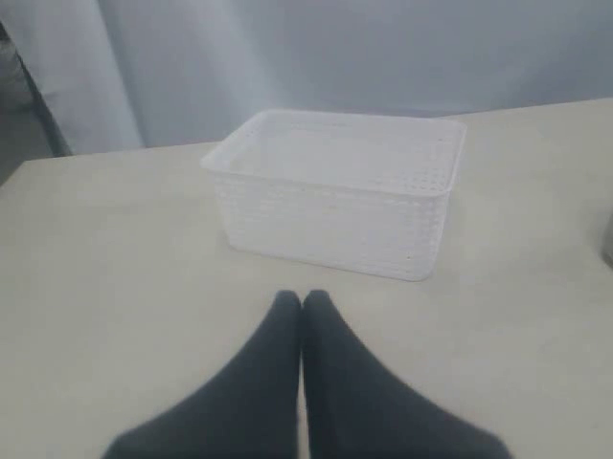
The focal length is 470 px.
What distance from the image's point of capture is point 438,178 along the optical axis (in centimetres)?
46.9

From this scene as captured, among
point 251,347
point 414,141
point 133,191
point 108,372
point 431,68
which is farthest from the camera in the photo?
point 431,68

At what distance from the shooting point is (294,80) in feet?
2.254

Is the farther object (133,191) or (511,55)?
(511,55)

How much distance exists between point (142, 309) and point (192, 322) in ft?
0.164

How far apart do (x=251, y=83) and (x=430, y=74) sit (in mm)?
266

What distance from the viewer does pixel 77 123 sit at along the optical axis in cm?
72.9

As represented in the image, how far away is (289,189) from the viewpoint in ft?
1.244

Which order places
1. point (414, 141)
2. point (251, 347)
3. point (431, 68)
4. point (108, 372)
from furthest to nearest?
point (431, 68)
point (414, 141)
point (108, 372)
point (251, 347)

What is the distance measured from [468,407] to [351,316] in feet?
0.347

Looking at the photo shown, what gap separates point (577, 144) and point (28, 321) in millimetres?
622

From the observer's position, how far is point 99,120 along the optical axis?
26.95 inches

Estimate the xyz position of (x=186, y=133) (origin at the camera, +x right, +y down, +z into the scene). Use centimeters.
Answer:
(-17.9, -11.3, 71.3)

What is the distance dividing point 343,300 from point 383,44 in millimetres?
429

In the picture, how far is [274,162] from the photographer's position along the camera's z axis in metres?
0.525

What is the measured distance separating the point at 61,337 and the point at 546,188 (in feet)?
1.586

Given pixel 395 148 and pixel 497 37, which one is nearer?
pixel 395 148

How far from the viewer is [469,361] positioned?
1.077 ft

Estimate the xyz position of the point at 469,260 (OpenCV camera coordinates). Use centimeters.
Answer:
(14.6, 4.6, 41.9)

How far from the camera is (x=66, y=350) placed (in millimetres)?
363

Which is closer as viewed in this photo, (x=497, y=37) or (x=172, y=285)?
(x=172, y=285)

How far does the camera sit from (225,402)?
66 millimetres

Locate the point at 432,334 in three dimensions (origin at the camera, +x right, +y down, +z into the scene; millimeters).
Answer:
(95, 93, 351)
